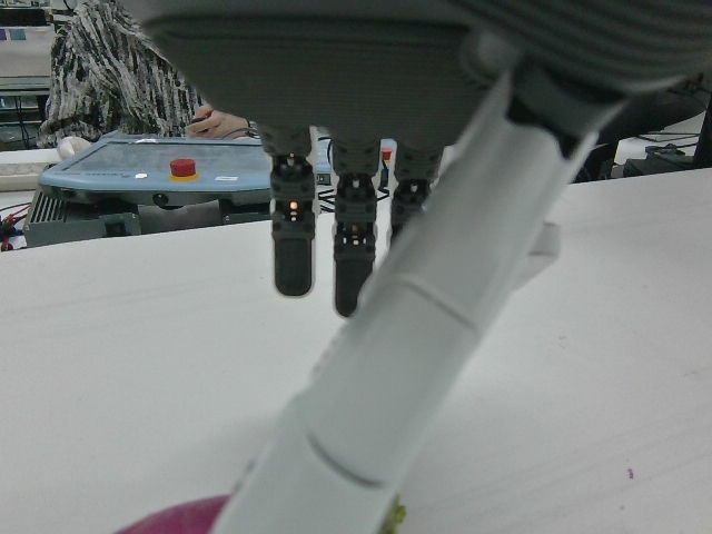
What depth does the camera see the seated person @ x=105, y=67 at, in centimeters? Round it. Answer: 120 centimeters, roughly.
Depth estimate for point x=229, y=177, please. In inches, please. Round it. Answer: 24 inches or so.
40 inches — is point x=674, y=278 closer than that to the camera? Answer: Yes.
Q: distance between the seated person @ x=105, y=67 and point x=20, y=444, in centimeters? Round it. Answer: Just about 116 centimeters.
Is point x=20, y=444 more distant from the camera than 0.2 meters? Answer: Yes.
